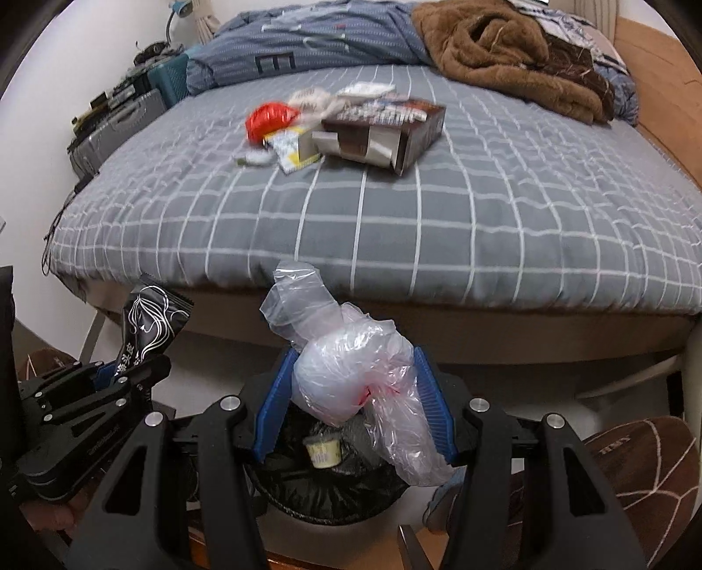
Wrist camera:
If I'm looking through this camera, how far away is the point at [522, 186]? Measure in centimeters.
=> about 23.5 cm
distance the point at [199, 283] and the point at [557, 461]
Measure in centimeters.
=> about 31.4 cm
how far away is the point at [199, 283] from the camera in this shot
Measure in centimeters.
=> about 25.9 cm
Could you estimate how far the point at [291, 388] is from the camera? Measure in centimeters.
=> about 9.6 cm
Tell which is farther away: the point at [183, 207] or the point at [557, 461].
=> the point at [183, 207]
